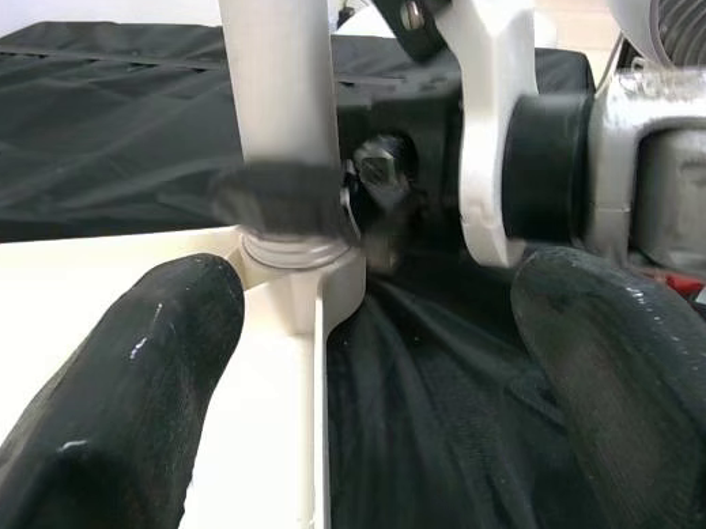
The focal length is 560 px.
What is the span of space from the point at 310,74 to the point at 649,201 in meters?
0.117

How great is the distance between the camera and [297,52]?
190 mm

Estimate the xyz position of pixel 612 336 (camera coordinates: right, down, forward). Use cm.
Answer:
(3.4, 0.9, 7.2)

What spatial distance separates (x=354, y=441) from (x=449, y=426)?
34 millimetres

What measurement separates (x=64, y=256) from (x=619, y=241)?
0.228 m

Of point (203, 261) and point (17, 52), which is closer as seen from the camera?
point (203, 261)

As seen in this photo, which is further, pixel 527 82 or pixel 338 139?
pixel 338 139

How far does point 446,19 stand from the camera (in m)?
0.150

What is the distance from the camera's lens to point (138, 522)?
61mm

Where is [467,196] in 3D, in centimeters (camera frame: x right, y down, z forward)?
(3.4, -2.0, 16.2)

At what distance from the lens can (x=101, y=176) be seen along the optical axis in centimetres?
33.8

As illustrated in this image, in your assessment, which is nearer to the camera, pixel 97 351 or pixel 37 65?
pixel 97 351

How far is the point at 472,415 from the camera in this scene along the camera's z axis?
202 mm

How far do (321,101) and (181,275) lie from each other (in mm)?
132

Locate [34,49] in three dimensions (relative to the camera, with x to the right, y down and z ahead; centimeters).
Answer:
(-34.1, -23.1, 56.8)

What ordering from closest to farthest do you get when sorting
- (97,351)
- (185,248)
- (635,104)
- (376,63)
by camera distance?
(97,351), (635,104), (185,248), (376,63)

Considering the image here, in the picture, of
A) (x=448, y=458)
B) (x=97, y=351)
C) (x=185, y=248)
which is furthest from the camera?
(x=185, y=248)

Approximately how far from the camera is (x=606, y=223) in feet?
0.497

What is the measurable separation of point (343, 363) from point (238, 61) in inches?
4.87

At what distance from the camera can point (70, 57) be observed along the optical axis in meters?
0.538

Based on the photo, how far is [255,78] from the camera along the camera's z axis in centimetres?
19.7

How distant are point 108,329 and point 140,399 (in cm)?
1.2

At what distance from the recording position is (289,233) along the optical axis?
0.219 metres
